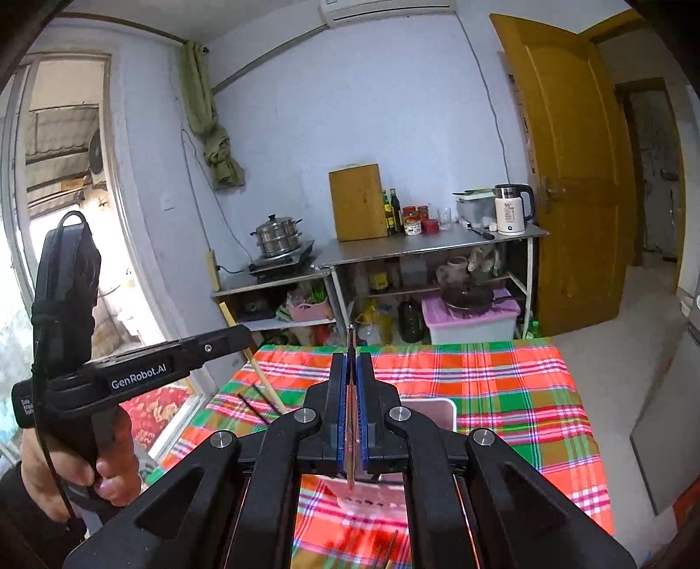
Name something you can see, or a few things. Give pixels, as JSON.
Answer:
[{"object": "thin metal chopstick", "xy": [350, 342]}]

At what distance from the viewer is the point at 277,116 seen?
1432 mm

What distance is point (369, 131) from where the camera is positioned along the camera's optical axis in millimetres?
1417

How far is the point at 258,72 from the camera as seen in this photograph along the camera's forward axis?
1.287 meters

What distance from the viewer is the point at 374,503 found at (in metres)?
0.254

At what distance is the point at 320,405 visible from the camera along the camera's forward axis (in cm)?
8.6

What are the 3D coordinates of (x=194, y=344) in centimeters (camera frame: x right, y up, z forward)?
(-9.3, -3.1, 14.3)

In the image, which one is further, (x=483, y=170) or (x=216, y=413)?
(x=483, y=170)

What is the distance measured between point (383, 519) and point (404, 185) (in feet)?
5.248

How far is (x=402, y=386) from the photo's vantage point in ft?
1.594

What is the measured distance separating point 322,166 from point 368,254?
28.05 inches

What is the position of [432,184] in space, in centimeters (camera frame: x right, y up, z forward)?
(50.8, 65.9, 147.4)

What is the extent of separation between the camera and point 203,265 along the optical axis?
4.576 ft

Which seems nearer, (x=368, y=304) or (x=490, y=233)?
(x=490, y=233)

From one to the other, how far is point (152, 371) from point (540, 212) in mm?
1547

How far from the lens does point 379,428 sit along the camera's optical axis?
0.248ft

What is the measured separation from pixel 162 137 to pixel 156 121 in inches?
4.30

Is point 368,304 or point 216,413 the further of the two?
point 368,304
